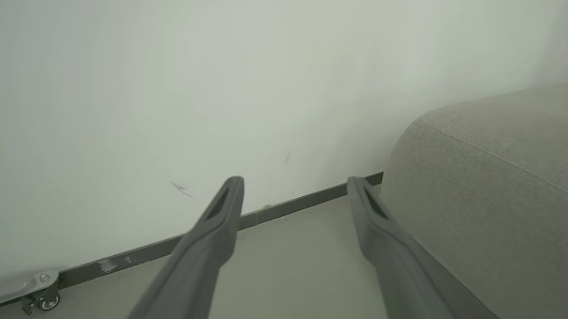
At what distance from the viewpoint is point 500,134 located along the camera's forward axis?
391mm

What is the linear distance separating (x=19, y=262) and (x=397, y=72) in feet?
3.23

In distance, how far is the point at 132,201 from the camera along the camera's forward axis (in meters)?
0.60

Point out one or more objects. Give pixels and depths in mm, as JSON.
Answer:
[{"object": "dark skirting", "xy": [280, 210], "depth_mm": 767}, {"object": "small caster wheel", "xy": [44, 299], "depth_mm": 561}, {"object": "seat", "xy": [521, 203], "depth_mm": 334}]

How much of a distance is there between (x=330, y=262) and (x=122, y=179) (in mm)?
497

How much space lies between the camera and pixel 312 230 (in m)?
0.72

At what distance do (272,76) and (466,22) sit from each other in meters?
0.59

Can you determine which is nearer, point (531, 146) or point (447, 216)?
point (531, 146)

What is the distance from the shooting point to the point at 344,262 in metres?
0.63

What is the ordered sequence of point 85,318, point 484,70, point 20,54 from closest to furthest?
point 20,54 < point 85,318 < point 484,70

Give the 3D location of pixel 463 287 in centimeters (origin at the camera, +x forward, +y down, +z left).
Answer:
(44.4, 22.6, -31.5)

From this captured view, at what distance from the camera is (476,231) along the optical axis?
1.299 ft

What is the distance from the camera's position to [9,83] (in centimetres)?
41.7

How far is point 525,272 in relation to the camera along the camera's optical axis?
33.3cm

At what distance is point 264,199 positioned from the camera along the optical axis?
2.427 feet

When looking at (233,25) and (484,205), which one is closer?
(484,205)

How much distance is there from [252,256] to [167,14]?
54.7 centimetres

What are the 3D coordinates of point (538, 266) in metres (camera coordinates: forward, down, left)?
(0.317, 0.142, -0.333)
